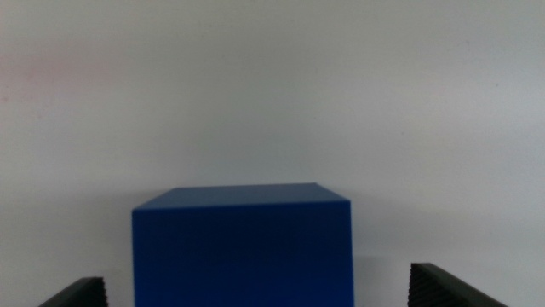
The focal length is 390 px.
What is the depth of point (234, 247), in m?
0.103
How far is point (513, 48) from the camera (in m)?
0.148
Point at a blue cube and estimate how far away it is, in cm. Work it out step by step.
Location: (243, 248)
Endpoints: (133, 245), (352, 245)
Apparent size = 352 − 133 = 219 px
Actual size ≈ 6.0 cm
Depth = focal length × actual size ÷ apparent size = 390 × 6.0 ÷ 219 = 10.7 cm
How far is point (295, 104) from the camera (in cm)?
14.5
